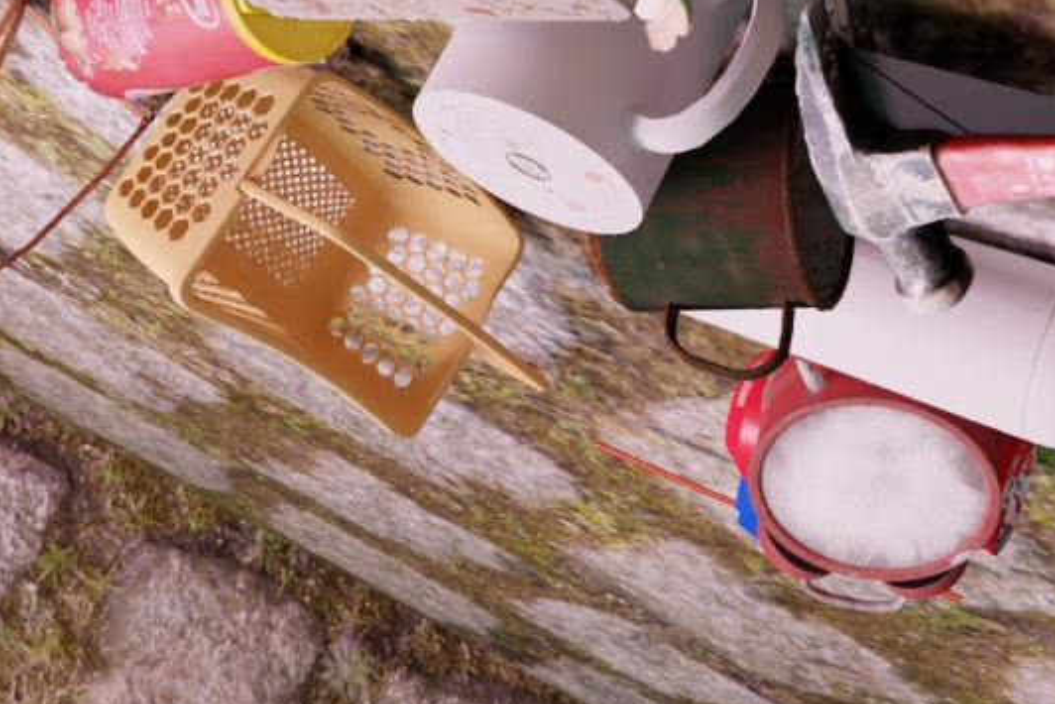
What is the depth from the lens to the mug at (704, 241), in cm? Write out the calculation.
Opposite edges: (588, 257), (793, 73)
Actual span across the line of sight ≈ 10.1 cm
Span in pixels = sqrt((793 - 588)^2 + (257 - 73)^2) = 275 px
Focal length ≈ 1820 px
Distance from the camera = focal length * actual span / span in pixels = 1820 * 10.1 / 275 = 66.8 cm
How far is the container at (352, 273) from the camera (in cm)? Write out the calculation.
Opposite edges: (139, 138), (548, 385)
Actual span across the line of sight ≈ 22.9 cm
Span in pixels = sqrt((548 - 139)^2 + (385 - 138)^2) = 478 px
Distance from the camera = focal length * actual span / span in pixels = 1820 * 22.9 / 478 = 87.2 cm
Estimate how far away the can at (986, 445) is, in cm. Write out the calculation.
Opposite edges: (727, 427), (1011, 534)
Actual span across the line of sight ≈ 15.0 cm
Span in pixels = sqrt((1011 - 727)^2 + (534 - 427)^2) = 303 px
Distance from the camera = focal length * actual span / span in pixels = 1820 * 15.0 / 303 = 90.1 cm
